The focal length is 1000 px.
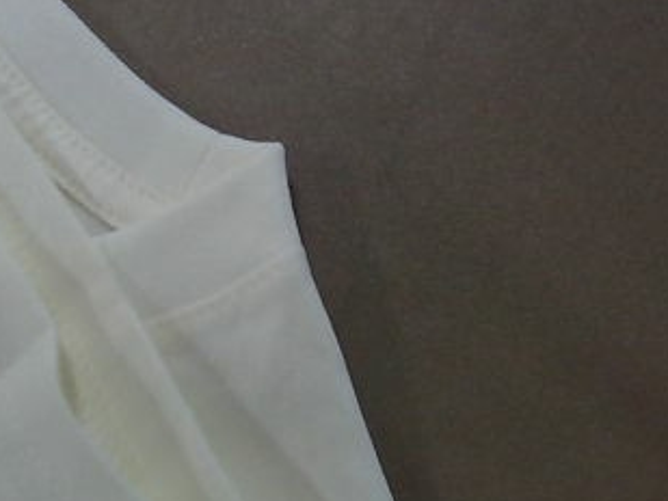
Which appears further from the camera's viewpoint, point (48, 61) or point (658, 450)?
point (48, 61)

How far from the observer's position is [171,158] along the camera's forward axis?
203 millimetres

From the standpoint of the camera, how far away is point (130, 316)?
0.19 metres

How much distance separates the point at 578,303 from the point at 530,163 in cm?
2.9

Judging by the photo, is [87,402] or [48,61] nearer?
[87,402]

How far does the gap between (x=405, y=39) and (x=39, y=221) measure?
0.275 ft

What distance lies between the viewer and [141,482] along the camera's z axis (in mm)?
184

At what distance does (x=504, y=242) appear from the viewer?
192 mm

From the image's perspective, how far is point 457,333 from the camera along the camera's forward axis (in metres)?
0.19

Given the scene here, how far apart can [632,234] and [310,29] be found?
0.253ft

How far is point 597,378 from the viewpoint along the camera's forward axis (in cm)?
18.3

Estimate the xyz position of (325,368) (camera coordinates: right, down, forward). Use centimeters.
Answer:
(-0.2, 2.2, 18.7)

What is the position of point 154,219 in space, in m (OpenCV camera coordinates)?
(-0.036, -0.006, 0.198)

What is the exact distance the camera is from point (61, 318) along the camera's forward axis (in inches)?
7.64

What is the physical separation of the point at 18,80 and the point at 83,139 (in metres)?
0.02

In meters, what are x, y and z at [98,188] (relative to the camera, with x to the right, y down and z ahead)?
(-0.049, -0.013, 0.203)

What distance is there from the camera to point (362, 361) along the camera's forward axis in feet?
0.62

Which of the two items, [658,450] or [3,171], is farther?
[3,171]

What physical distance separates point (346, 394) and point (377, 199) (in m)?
0.04

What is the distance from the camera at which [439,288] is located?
7.52 inches
